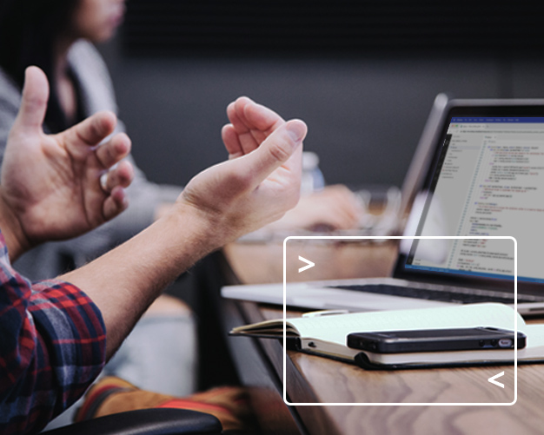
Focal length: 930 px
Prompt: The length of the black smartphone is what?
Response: 13.8 centimetres.

